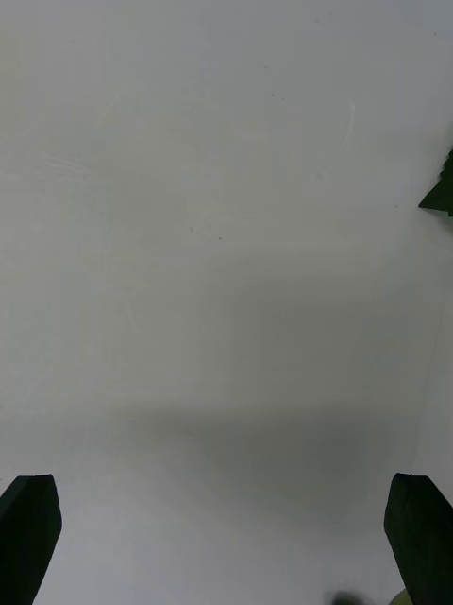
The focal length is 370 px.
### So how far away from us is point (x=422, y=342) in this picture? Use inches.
around 7.4 inches

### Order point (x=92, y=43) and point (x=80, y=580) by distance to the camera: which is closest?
point (x=92, y=43)

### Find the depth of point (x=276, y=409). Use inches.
around 7.7 inches

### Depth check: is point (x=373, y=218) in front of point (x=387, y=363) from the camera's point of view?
yes

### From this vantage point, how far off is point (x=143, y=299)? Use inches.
around 6.6 inches

